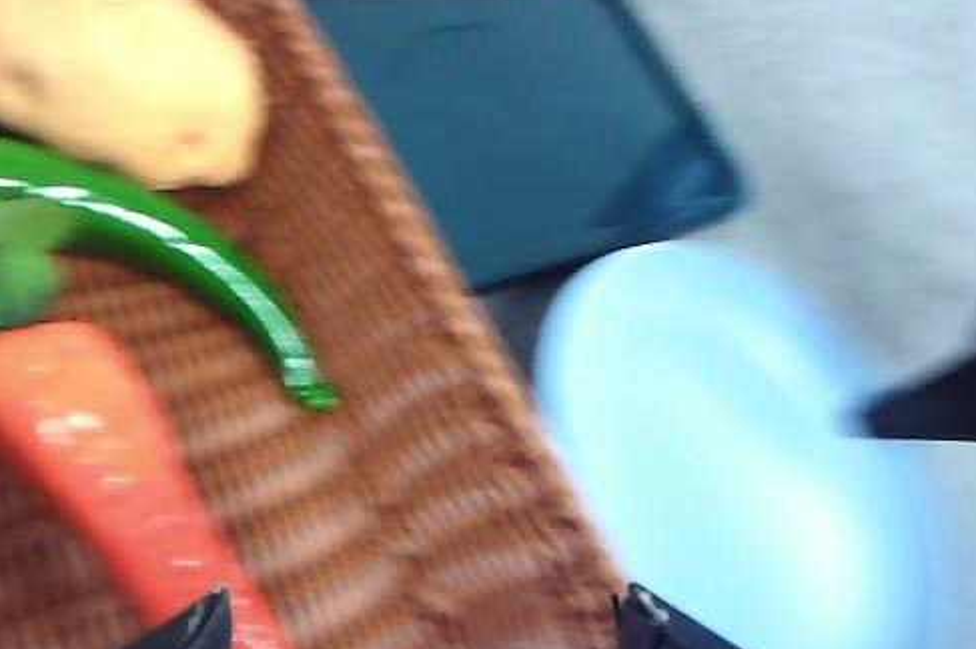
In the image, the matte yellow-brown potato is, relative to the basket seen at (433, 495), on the left.
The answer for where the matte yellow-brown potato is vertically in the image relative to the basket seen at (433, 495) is up.
